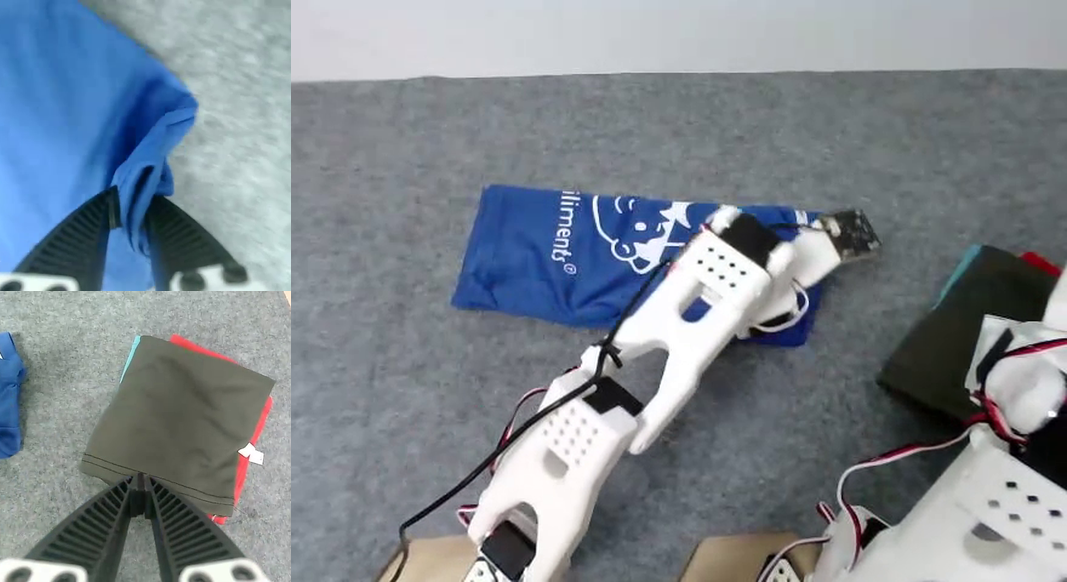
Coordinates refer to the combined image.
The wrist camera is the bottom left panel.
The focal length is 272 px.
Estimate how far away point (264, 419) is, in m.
0.308
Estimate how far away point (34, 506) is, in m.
0.292
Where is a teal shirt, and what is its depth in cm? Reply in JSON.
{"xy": [131, 358], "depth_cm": 31.9}
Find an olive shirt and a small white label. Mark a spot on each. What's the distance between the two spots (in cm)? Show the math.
Olive shirt: pixel (187, 419), depth ≈ 28.7 cm
Small white label: pixel (250, 453), depth ≈ 29.1 cm
Gap across the image ≈ 7.7 cm
Depth gap = 29.1 - 28.7 = 0.4 cm
Distance = √(gap across the image² + depth gap²) = √(7.7² + 0.4²) = 7.7 cm
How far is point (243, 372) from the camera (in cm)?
29.6
